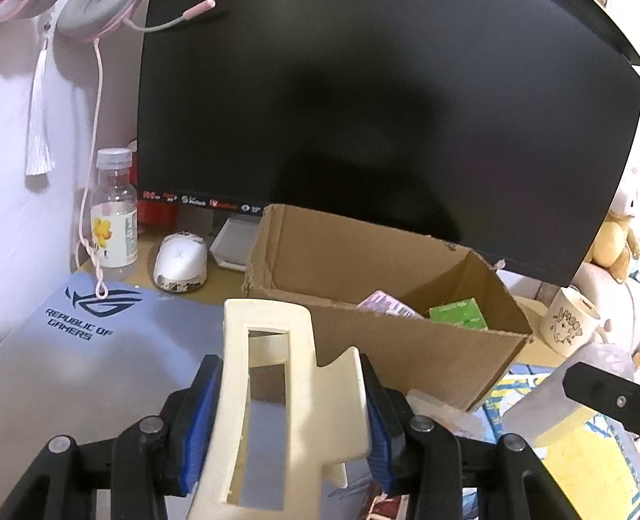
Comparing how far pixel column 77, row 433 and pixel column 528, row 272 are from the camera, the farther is pixel column 528, row 272.
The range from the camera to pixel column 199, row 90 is 10.1 inches.
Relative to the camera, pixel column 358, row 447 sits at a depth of 3.3 inches.
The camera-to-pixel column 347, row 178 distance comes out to 12.3 inches.
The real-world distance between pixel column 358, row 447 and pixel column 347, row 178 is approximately 10.5 inches.
